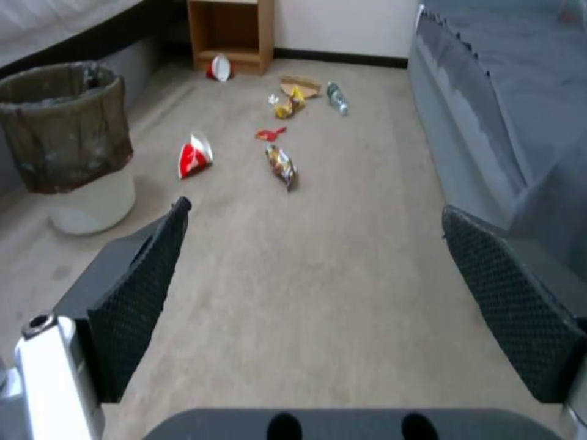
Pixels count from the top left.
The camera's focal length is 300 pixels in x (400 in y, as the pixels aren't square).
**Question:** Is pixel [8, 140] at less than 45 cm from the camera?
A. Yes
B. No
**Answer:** B.

